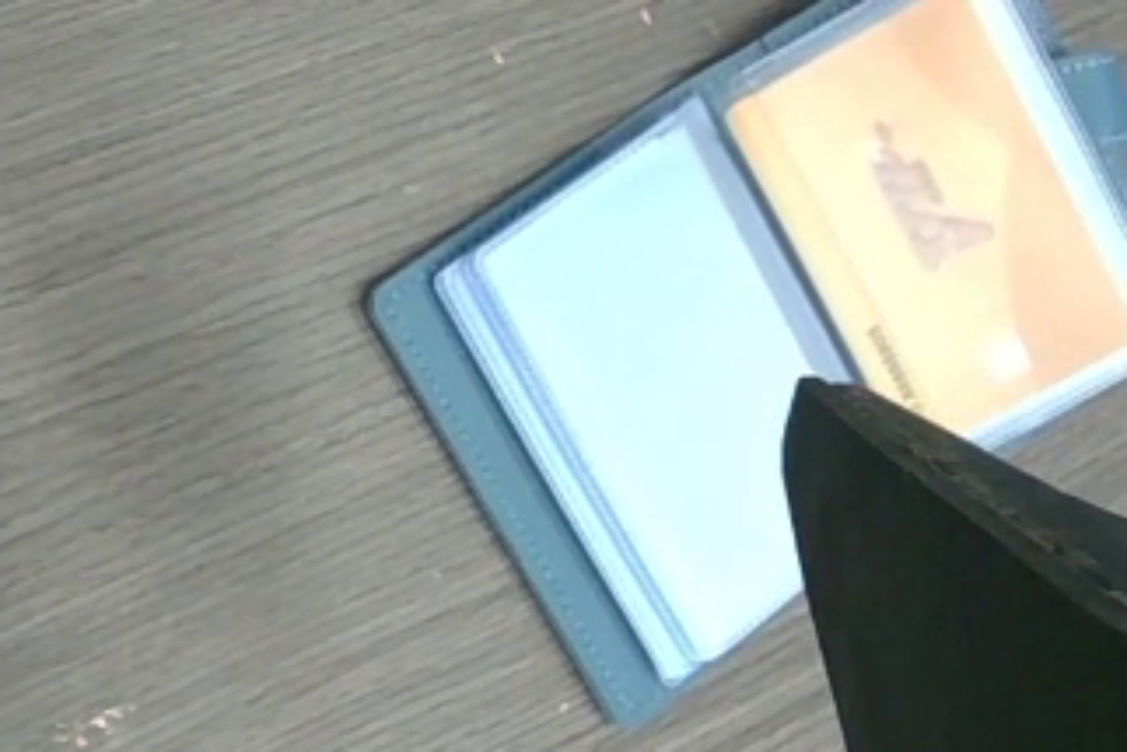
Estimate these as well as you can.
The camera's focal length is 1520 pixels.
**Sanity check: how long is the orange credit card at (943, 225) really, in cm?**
8.9 centimeters.

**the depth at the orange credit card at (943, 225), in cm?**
30.8 centimeters.

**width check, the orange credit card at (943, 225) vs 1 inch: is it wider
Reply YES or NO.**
YES.

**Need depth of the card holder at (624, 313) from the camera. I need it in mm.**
294 millimeters.

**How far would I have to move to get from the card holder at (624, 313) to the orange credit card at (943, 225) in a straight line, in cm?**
7.1 centimeters.

